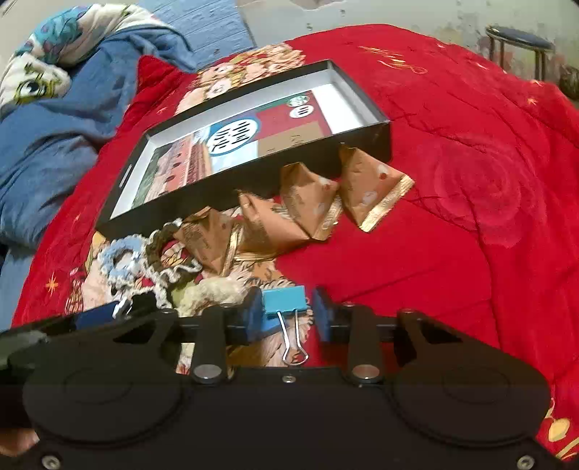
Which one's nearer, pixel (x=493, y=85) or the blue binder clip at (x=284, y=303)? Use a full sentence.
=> Of pixel (x=493, y=85) and the blue binder clip at (x=284, y=303), the lower depth value goes to the blue binder clip at (x=284, y=303).
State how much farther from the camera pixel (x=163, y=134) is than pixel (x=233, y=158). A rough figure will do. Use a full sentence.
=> The camera's distance to pixel (x=163, y=134) is greater than its distance to pixel (x=233, y=158) by 9cm.
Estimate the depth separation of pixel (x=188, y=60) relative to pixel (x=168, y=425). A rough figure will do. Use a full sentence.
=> Along the optical axis, pixel (x=188, y=60) is offset behind pixel (x=168, y=425) by 65cm.
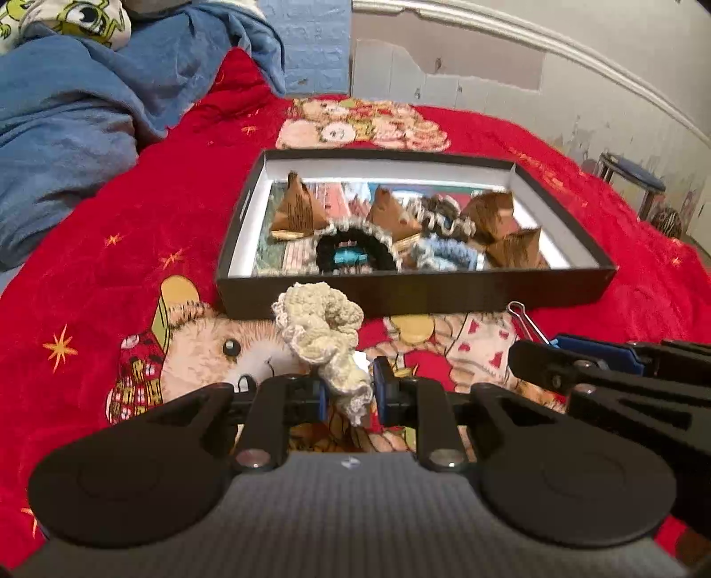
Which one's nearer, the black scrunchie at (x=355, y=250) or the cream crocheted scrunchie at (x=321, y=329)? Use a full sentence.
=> Of the black scrunchie at (x=355, y=250) and the cream crocheted scrunchie at (x=321, y=329), the lower depth value goes to the cream crocheted scrunchie.
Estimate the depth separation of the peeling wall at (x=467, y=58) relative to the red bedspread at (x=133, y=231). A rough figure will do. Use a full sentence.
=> Along the optical axis, the peeling wall at (x=467, y=58) is offset behind the red bedspread at (x=133, y=231) by 58cm.
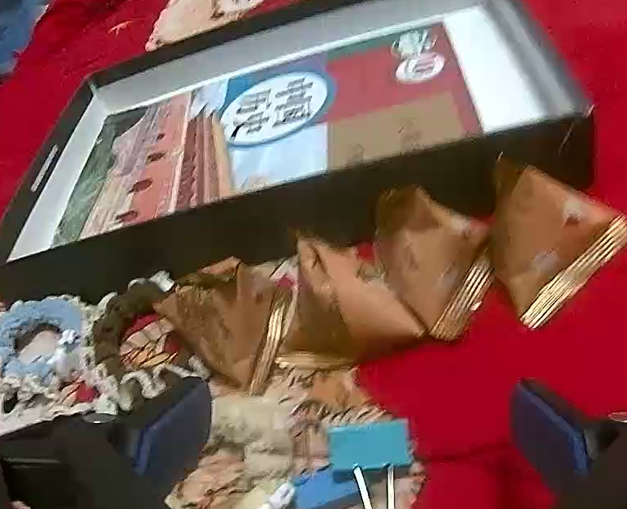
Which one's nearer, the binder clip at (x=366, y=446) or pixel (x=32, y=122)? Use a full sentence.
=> Of the binder clip at (x=366, y=446) and pixel (x=32, y=122), the lower depth value goes to the binder clip at (x=366, y=446).
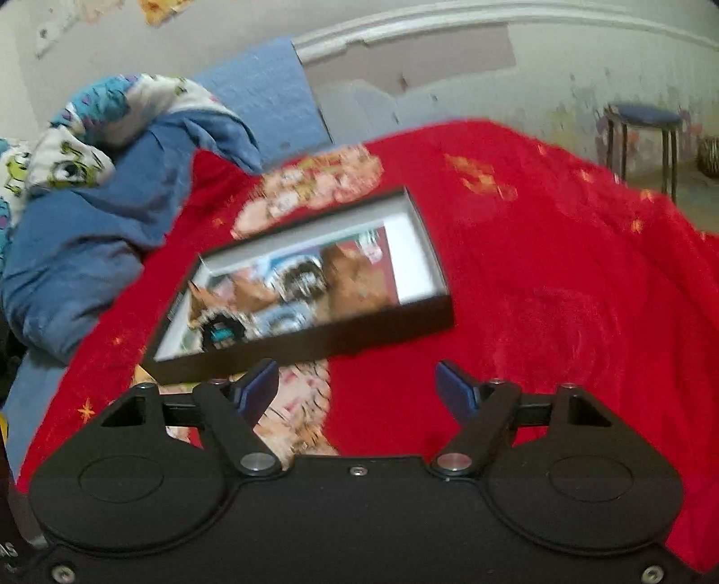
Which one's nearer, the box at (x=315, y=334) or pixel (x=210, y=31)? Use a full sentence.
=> Of the box at (x=315, y=334) and pixel (x=210, y=31), the lower depth value goes to the box at (x=315, y=334).
